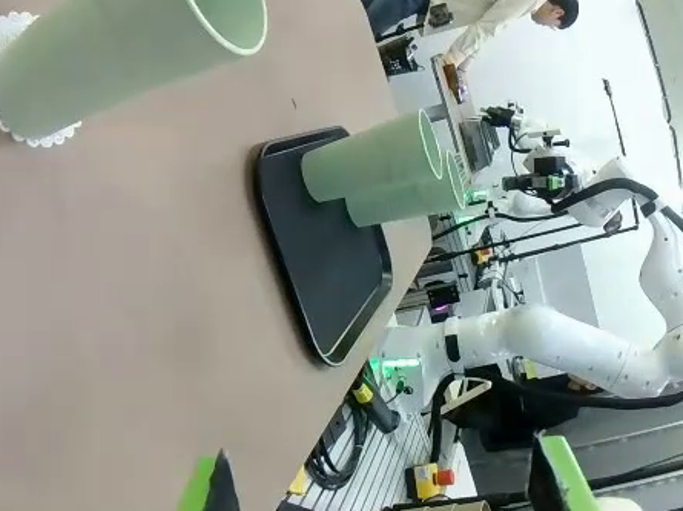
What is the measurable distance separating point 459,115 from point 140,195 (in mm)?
2206

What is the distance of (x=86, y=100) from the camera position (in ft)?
0.91

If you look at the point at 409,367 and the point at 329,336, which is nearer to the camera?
the point at 329,336

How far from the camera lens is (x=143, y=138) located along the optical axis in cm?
41.6

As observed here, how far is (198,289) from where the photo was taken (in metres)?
0.44

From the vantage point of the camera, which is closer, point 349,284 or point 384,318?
point 349,284

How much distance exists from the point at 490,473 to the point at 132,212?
4014 millimetres

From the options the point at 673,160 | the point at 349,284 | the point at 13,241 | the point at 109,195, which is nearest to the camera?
the point at 13,241

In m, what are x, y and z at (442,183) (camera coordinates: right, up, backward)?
(0.129, 0.093, -0.701)

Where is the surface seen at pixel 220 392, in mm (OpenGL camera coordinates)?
(-100, -111, -438)

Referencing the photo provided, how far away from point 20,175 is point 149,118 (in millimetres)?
147

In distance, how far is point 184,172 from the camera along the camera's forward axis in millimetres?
459

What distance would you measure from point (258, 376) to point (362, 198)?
33.4cm

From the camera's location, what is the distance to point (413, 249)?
3.547ft

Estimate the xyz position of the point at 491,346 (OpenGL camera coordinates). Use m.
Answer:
(0.305, -0.185, -1.092)

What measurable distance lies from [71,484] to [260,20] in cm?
28.3

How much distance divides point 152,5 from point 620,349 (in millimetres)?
1047

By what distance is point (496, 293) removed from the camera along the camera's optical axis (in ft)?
8.86

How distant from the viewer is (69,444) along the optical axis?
29.0 cm

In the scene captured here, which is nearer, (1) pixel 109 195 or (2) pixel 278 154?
(1) pixel 109 195

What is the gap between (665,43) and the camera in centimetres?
335.3

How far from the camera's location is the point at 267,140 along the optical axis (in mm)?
612

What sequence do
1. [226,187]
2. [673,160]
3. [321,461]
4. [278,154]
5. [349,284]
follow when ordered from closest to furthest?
[226,187]
[278,154]
[349,284]
[321,461]
[673,160]
